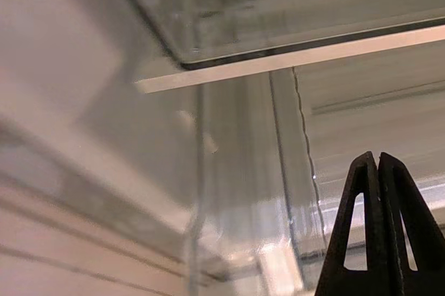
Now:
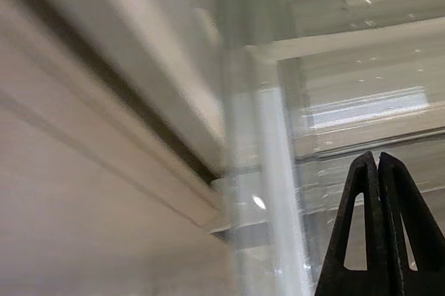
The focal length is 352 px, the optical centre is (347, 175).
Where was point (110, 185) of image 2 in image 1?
[84, 284]
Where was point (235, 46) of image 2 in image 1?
[225, 152]
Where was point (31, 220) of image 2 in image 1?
out of view
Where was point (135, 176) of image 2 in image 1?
[113, 274]
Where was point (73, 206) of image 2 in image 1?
out of view
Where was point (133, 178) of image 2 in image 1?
[111, 277]
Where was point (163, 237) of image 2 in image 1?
out of view
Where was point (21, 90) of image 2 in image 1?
out of view
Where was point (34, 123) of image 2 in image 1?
out of view
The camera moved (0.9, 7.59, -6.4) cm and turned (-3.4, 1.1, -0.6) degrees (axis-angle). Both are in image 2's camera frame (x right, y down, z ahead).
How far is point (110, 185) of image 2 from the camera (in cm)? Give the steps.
Match in image 1: (84, 284)
Lens distortion: small
Corrected for the turn = (84, 284) rotated by (3.4, -1.1, 0.6) degrees = (77, 260)
Shift in y = 260 - 185 = 75 px
Pixels from centre = 260 - 175 = 85 px
Depth = (focal length × move down - pixels from centre × move ahead) / shift = (352 × 7.59 - 85 × (-6.4)) / 75 = (2671.68 - (-544)) / 75 = 3215.68 / 75 = 42.9 cm
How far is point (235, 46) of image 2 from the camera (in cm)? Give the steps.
Match in image 1: (225, 152)
Lens distortion: small
Corrected for the turn = (225, 152) rotated by (3.4, -1.1, 0.6) degrees = (217, 129)
Shift in y = 129 - 46 = 83 px
Pixels from centre = 129 - 175 = -46 px
Depth = (focal length × move down - pixels from centre × move ahead) / shift = (352 × 7.59 - (-46) × (-6.4)) / 83 = (2671.68 - 294.4) / 83 = 2377.28 / 83 = 28.6 cm
